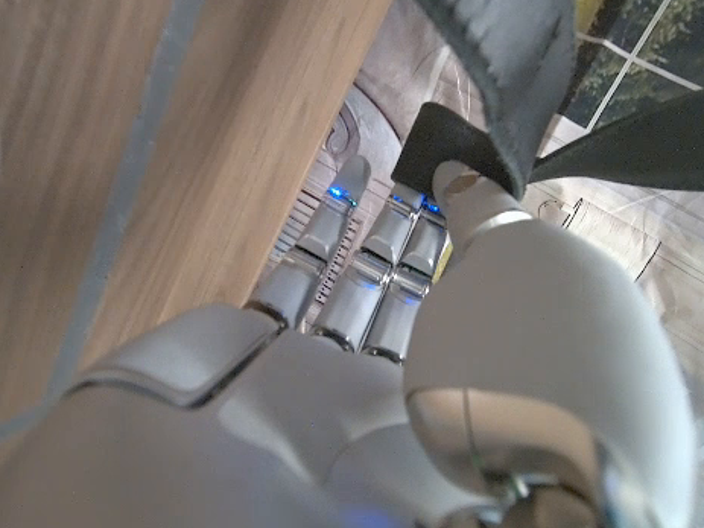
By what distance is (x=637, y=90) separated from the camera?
0.340m

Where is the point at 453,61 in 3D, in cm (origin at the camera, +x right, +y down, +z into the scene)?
(12.9, -23.1, 41.5)

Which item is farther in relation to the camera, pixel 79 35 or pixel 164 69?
pixel 164 69

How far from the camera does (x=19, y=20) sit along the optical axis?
0.162m

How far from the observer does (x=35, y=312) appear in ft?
0.796

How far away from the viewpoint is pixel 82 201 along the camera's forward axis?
228mm

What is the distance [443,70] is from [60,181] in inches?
15.48

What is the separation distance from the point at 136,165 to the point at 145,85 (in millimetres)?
48

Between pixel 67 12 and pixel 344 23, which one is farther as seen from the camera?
pixel 344 23

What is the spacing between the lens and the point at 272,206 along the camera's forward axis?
1.439ft

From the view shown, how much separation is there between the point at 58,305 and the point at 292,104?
24.6 cm

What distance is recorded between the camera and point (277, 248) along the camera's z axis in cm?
53.1

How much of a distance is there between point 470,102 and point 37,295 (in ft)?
1.444

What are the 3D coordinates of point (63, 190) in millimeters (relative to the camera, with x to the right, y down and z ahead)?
(-160, -37, 214)

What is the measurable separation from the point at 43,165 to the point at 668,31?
529 millimetres

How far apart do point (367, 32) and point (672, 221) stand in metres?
0.411

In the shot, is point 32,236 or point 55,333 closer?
point 32,236

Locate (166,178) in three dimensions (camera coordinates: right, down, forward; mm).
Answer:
(-134, -57, 273)

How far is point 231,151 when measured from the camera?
0.319 metres

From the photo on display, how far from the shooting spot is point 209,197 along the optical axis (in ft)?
1.068

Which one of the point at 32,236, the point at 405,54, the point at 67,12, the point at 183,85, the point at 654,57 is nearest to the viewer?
the point at 67,12

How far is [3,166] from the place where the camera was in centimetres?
18.5

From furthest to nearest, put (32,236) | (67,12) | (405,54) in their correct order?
(405,54) → (32,236) → (67,12)
